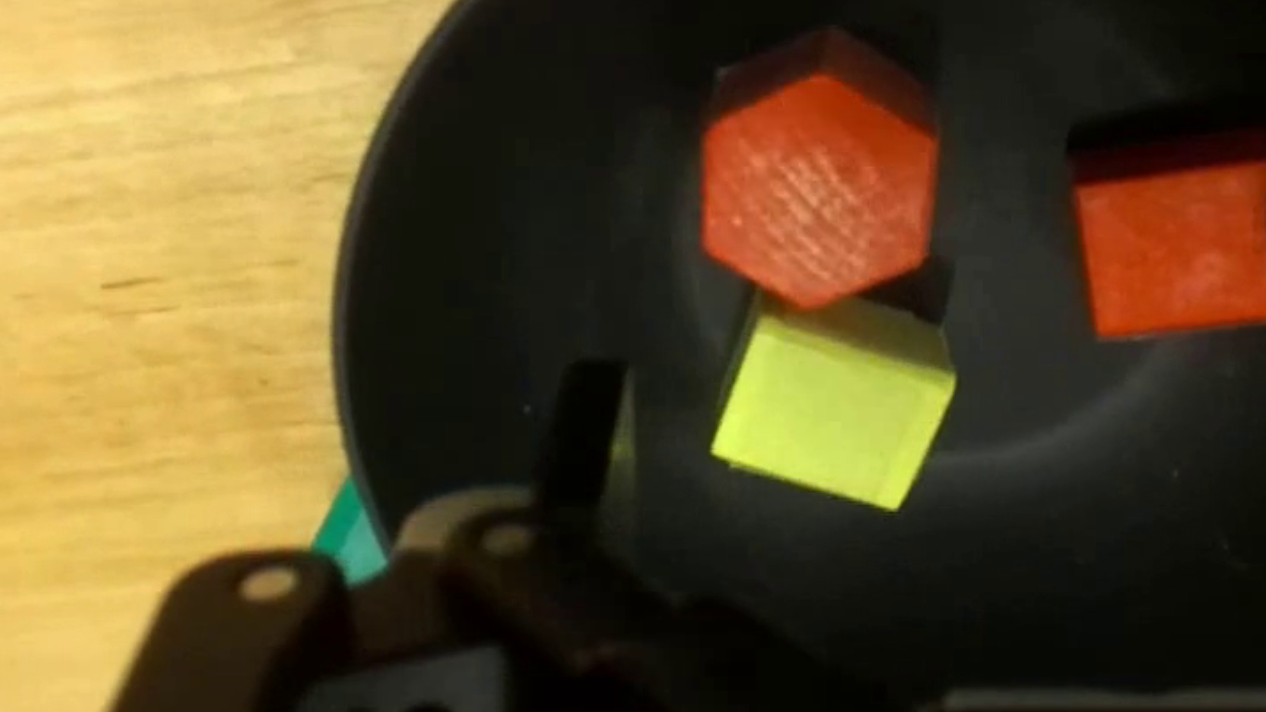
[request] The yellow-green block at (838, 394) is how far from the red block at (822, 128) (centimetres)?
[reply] 4.5 cm
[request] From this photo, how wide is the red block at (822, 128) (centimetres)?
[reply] 3.5 cm
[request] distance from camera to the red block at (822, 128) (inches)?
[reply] 7.5 in
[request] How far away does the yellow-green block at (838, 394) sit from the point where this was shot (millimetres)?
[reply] 210 mm
